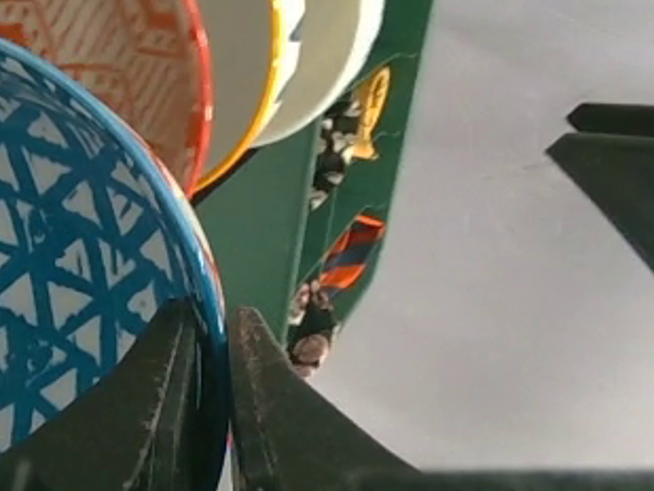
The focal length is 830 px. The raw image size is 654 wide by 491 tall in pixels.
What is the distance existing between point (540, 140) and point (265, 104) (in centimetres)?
43.7

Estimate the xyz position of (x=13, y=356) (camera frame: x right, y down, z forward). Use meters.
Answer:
(-0.066, 0.023, 0.168)

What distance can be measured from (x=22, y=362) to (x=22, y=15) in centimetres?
8.4

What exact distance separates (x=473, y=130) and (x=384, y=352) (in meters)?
0.206

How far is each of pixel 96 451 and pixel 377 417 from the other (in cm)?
67.8

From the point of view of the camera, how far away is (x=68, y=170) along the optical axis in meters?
0.157

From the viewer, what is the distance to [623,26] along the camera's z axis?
571 mm

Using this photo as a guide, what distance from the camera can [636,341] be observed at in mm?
646

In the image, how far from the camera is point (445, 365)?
0.704 m

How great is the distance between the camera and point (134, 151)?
0.131 meters

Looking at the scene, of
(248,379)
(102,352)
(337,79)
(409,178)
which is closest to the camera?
(248,379)

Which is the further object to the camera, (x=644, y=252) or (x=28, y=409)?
(x=644, y=252)

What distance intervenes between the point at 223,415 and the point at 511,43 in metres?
0.517

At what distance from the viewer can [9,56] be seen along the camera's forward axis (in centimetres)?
12.3

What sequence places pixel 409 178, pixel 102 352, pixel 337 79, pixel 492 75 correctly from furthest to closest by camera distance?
1. pixel 409 178
2. pixel 492 75
3. pixel 337 79
4. pixel 102 352

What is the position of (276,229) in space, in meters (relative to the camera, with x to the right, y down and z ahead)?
(-0.027, -0.008, 0.429)

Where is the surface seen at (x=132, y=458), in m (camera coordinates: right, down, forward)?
(-0.019, 0.021, 0.080)

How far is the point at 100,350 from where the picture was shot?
0.162 meters

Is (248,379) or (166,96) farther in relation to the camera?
(166,96)

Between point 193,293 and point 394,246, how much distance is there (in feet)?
1.809

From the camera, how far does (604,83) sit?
1.927ft

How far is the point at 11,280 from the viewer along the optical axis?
0.167m

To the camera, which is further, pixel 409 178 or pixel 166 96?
pixel 409 178
